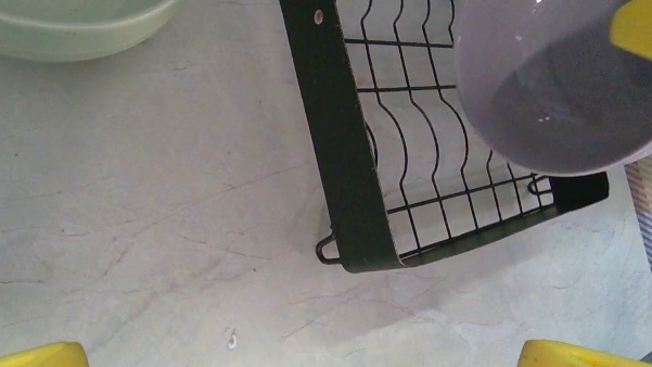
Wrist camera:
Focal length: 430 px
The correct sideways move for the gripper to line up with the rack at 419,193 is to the right.
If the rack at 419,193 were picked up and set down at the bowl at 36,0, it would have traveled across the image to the left.
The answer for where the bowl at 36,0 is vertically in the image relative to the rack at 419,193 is up.
